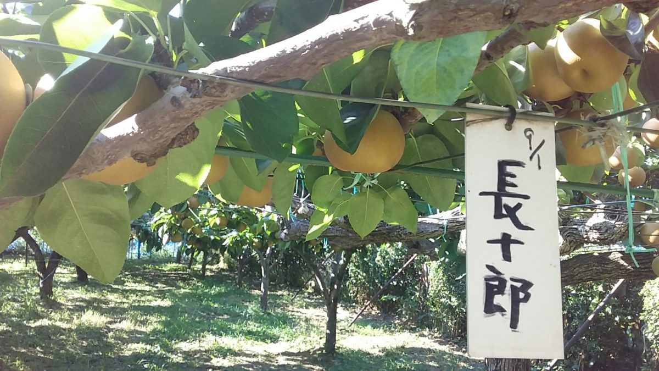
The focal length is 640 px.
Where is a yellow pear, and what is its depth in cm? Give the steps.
Location: (587, 57)
Opposite edges: (565, 28), (610, 86)
Apparent size = √((610 − 565)² + (86 − 28)²) = 73 px
Real size ≈ 7.5 cm
Depth = focal length × real size / apparent size = 640 × 7.5 / 73 = 65.8 cm
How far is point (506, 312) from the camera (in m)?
0.627
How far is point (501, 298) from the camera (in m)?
0.626
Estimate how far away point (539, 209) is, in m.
0.647
